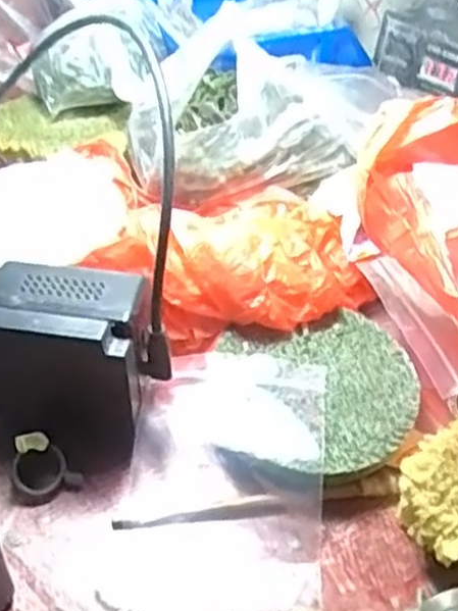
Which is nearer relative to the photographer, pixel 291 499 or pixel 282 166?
pixel 291 499

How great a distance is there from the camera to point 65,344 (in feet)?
1.129

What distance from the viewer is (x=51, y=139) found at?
20.58 inches

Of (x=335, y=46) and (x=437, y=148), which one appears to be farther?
(x=335, y=46)

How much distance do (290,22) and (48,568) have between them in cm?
43.6

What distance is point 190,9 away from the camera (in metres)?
0.629

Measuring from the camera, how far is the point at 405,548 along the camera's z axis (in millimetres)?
357

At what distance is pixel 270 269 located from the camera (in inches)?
16.27

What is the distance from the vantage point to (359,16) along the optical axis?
67.4 centimetres

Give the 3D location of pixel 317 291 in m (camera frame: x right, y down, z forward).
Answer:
(0.049, -0.008, 0.413)

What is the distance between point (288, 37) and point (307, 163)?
16.3 centimetres

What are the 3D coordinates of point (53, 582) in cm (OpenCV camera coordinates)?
(-7.6, 12.0, 34.2)

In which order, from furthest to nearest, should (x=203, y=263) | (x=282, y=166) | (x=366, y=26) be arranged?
(x=366, y=26), (x=282, y=166), (x=203, y=263)

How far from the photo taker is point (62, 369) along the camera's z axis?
35.3 centimetres

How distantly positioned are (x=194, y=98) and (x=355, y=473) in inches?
10.90

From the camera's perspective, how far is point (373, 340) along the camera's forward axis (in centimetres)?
41.8

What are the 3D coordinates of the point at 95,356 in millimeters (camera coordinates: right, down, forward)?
(-60, 22, 345)

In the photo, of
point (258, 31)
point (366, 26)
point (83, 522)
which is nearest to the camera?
point (83, 522)

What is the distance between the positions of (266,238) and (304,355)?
0.226 feet

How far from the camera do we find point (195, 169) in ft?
1.518

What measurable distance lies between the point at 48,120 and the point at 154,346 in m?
0.240

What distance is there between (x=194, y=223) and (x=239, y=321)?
6.0cm

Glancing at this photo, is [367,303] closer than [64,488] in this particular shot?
No
